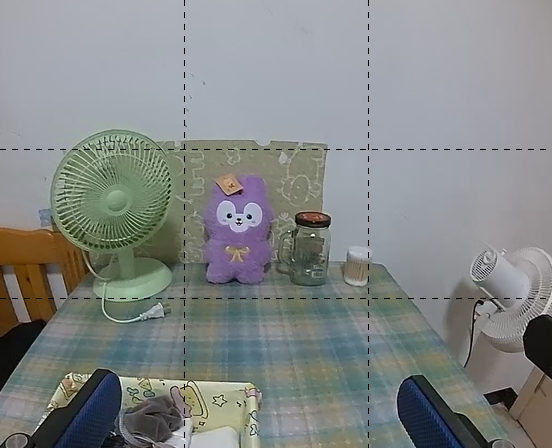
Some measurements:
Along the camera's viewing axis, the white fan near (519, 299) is 25.8 in out.
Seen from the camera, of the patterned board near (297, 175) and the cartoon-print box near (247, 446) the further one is the patterned board.
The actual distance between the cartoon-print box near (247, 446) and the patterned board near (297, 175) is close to 23.0 in.
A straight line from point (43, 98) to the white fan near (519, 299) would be 48.3 in long.
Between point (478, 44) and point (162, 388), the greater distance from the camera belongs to point (478, 44).
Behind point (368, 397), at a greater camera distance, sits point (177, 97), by 10.4 in.
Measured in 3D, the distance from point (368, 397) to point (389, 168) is 20.8 in.
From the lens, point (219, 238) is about 25.9 in away.
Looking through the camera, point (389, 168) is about 29.4 in away.
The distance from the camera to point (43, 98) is 23.3 in.
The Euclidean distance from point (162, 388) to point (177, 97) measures 22.6 in.
